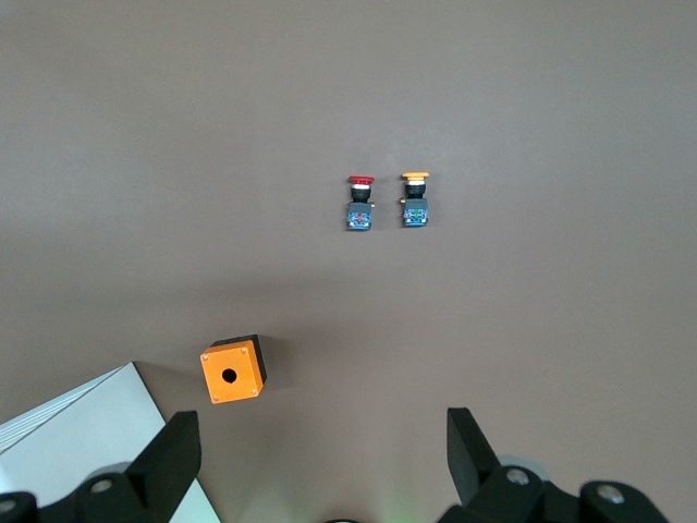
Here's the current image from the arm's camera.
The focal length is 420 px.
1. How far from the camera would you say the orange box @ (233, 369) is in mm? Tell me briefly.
610 millimeters, roughly.
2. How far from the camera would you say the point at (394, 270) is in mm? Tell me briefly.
650 millimeters, roughly.
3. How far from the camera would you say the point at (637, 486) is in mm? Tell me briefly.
692 millimeters, roughly.
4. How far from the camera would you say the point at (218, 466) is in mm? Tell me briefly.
702 millimeters, roughly.
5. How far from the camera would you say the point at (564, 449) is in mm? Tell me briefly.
686 millimeters, roughly.
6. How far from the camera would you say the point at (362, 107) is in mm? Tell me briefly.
617 millimeters, roughly.
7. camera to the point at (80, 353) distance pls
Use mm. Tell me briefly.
Roughly 677 millimeters from the viewpoint.
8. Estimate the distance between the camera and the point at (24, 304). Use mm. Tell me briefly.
667 millimeters from the camera.
